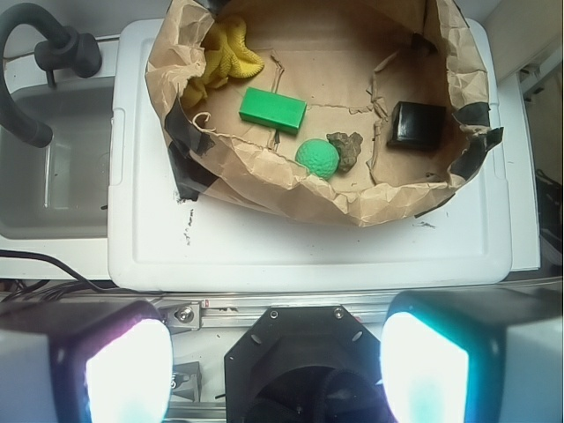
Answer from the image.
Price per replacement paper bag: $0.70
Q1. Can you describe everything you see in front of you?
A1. I see an open, crumpled brown paper bag resting on a white plastic surface, with a gray sink and dark faucet to the left. Inside the bag are a yellow crumpled item, a green rectangular block, a green textured ball, a small brown lumpy object and a black box-like object. Parts of my gripper, with two glowing fingertips, are visible along the bottom.

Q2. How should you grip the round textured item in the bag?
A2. I should close my gripper gently around its sides so it doesn't roll or slip away.

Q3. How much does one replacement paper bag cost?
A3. One replacement paper bag costs $0.70.

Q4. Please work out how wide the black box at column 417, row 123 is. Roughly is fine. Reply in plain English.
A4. The width across the black box at column 417, row 123 works out to 48 millimetres.

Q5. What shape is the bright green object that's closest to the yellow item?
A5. A rectangular block

